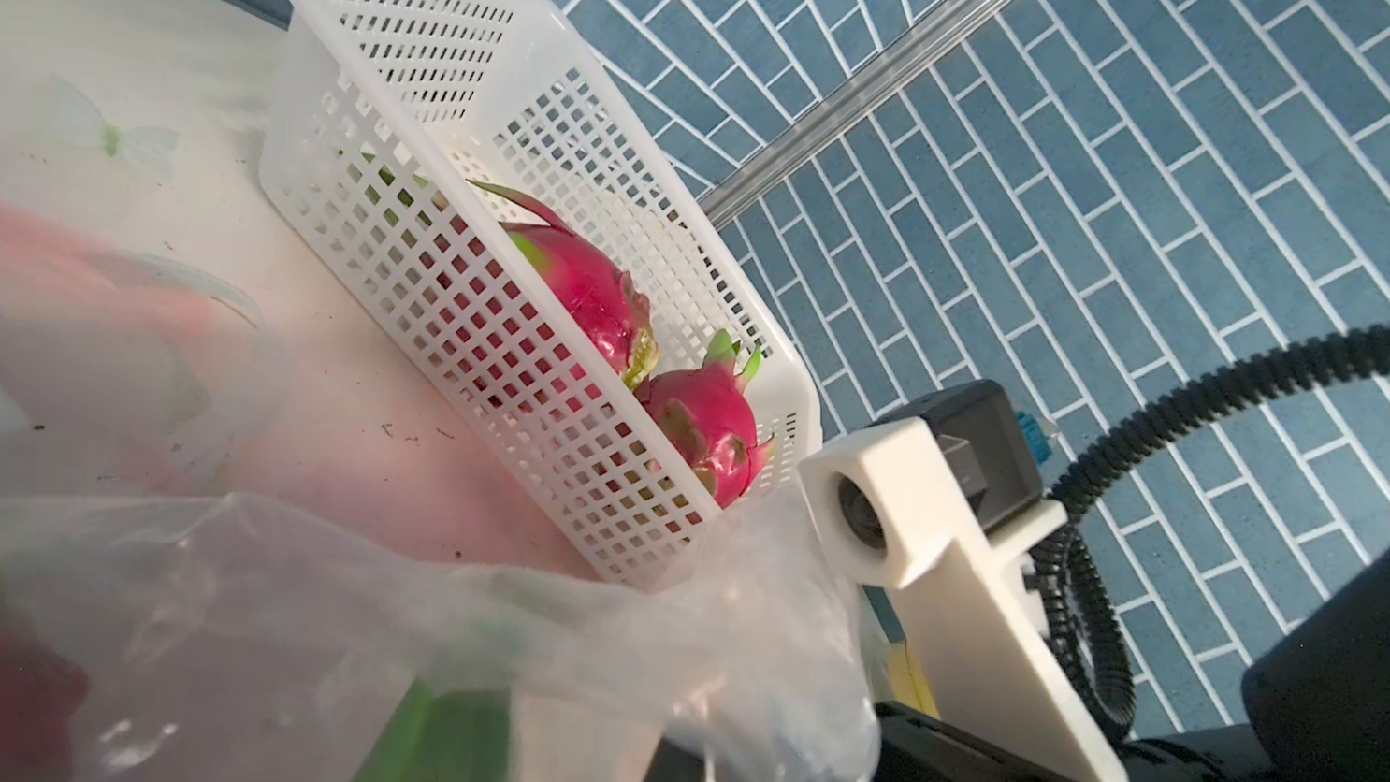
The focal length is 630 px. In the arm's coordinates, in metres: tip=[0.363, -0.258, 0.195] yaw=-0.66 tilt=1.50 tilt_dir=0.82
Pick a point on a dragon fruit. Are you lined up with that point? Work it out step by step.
Dragon fruit: pixel (602, 300)
Spot straight below the gripper: below the image
Gap right in the image ≈ -0.003 m
Gap up in the image ≈ 0.221 m
Image right, in the arm's axes = (cos(yaw), sin(yaw)) = (cos(-0.66), sin(-0.66)) = (0.790, -0.613)
Image up, in the arm's axes = (-sin(yaw), cos(yaw)) = (0.613, 0.790)
Move = gap right × image right + gap up × image up = -0.003 × (0.790, -0.613) + 0.221 × (0.613, 0.790) = (0.133, 0.176) m
Target = tip + move = (0.363, -0.258) + (0.133, 0.176) = (0.496, -0.082) m
Length of the move = √(0.133² + 0.176²) = 0.221 m
Lined up (within 0.02 m)? 0.221 ≥ 0.02, so no
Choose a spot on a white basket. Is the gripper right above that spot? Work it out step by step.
White basket: pixel (441, 82)
Spot straight below the gripper: below the image
Gap right in the image ≈ -0.128 m
Gap up in the image ≈ 0.362 m
Image right, in the arm's axes = (cos(yaw), sin(yaw)) = (cos(-0.66), sin(-0.66)) = (0.790, -0.613)
Image up, in the arm's axes = (-sin(yaw), cos(yaw)) = (0.613, 0.790)
Move = gap right × image right + gap up × image up = -0.128 × (0.790, -0.613) + 0.362 × (0.613, 0.790) = (0.121, 0.364) m
Target = tip + move = (0.363, -0.258) + (0.121, 0.364) = (0.484, 0.106) m
Length of the move = √(0.121² + 0.364²) = 0.384 m
Lined up (within 0.02 m)? 0.384 ≥ 0.02, so no
